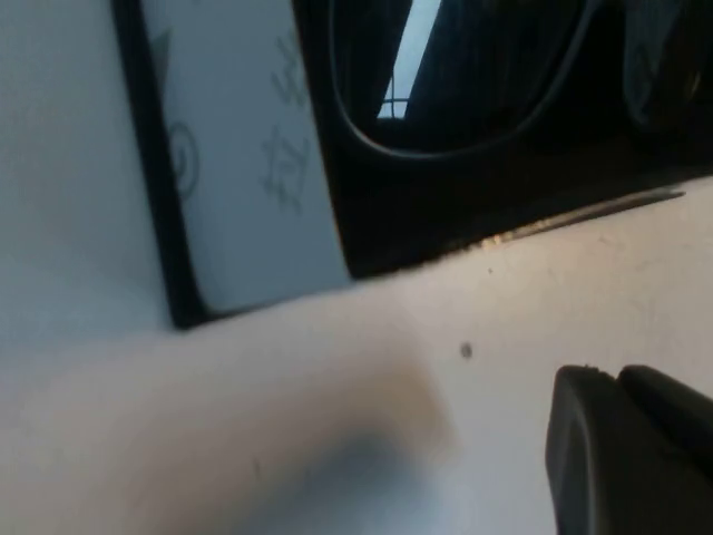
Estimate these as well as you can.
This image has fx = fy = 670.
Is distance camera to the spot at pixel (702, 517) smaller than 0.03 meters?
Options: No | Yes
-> No
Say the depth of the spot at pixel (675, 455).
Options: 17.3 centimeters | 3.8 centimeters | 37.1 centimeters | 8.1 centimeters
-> 8.1 centimeters
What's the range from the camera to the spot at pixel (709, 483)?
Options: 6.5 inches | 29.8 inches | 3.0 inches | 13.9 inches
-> 3.0 inches
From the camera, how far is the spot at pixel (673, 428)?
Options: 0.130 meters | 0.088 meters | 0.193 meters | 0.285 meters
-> 0.088 meters
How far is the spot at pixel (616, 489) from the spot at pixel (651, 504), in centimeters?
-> 0.4 centimeters
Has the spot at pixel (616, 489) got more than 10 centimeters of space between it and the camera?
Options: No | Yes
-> No
